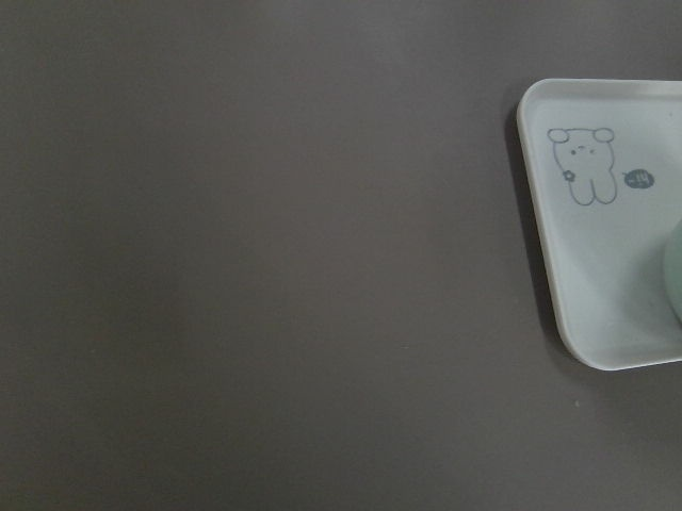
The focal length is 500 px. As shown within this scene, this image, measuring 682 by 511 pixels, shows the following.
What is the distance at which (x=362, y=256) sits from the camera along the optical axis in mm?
330

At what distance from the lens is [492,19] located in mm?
391

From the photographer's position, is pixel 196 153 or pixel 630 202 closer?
pixel 196 153

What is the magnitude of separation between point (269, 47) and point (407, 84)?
10.2cm

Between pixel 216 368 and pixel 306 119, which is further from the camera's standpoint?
pixel 306 119

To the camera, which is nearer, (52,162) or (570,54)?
(52,162)

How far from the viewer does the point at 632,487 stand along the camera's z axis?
13.28 inches

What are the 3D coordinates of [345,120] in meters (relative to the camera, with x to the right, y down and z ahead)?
(0.003, -0.097, 0.347)

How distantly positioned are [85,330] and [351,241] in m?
0.169

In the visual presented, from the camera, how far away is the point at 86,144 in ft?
1.008

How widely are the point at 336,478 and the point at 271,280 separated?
0.416ft

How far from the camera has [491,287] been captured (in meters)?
0.345

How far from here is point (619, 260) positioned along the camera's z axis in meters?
0.371

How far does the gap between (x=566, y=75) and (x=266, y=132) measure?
9.66 inches

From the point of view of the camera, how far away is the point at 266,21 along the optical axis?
35.0 centimetres

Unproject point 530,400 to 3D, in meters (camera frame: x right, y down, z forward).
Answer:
(0.127, 0.096, 0.335)

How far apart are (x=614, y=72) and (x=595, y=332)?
21.6 cm

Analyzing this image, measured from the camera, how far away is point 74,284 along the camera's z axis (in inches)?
11.42

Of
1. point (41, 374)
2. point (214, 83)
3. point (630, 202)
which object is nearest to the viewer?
point (41, 374)

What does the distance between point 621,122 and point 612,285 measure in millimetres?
135

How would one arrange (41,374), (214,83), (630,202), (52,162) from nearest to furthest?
(41,374)
(52,162)
(214,83)
(630,202)

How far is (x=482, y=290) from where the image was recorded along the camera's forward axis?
0.344 meters

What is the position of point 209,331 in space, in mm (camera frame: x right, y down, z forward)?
(-80, 44, 301)
